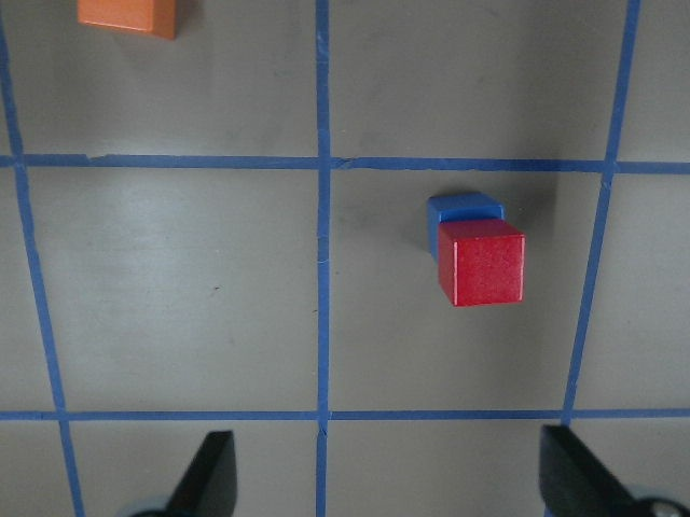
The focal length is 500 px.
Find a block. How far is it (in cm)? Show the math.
Position in the image: (480, 252)
Edge pixels: (438, 265), (523, 260)
Size in pixels = √((523 − 438)² + (265 − 260)²) = 85 px
True size ≈ 6.2 cm
Depth = focal length × true size ÷ size in pixels = 500 × 6.2 ÷ 85 = 36.5 cm
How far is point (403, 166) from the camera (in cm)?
41.3
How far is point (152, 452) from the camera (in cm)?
48.7
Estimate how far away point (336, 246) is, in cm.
43.1
